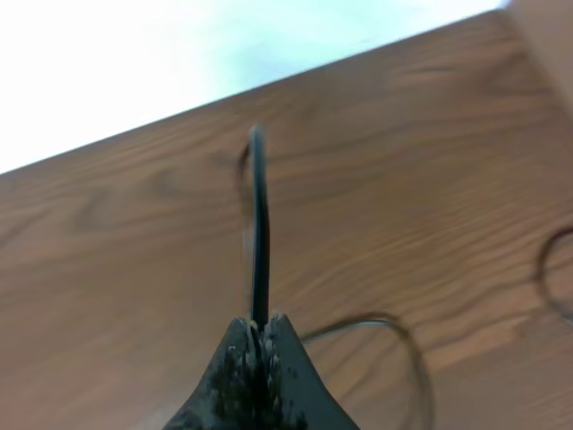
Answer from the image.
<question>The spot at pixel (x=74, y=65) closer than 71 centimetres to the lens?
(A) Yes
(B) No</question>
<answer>(A)</answer>
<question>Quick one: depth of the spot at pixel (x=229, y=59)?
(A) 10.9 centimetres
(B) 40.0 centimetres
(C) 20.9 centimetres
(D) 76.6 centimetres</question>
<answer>(B)</answer>
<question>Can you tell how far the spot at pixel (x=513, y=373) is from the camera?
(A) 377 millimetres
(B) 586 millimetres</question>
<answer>(A)</answer>
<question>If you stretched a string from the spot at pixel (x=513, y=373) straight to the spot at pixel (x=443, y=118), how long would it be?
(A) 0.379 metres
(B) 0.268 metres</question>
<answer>(B)</answer>
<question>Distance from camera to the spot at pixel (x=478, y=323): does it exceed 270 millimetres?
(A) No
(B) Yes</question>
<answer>(B)</answer>
